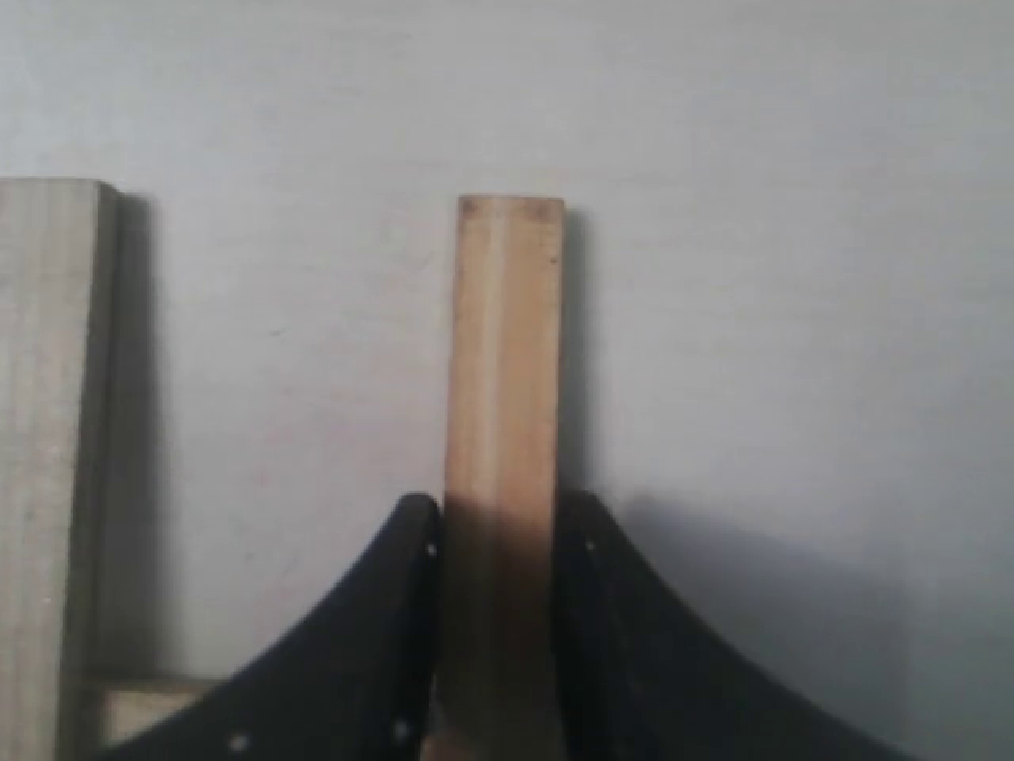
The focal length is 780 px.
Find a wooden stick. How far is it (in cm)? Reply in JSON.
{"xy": [495, 543], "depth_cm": 9.9}
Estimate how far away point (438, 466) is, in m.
0.135
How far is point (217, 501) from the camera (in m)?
0.137
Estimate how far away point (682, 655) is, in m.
0.075
